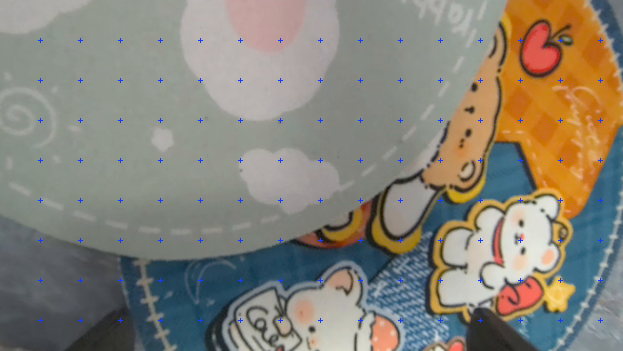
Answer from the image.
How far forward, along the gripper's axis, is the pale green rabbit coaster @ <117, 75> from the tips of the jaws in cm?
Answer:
2.0 centimetres
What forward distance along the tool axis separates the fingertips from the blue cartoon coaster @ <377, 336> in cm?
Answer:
1.2 centimetres
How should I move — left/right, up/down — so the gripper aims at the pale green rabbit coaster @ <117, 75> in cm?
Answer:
Left: 4.3 centimetres and up: 6.3 centimetres
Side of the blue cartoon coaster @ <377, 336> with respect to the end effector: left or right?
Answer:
Right
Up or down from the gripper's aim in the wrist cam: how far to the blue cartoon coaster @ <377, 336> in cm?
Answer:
Down: 2.0 centimetres
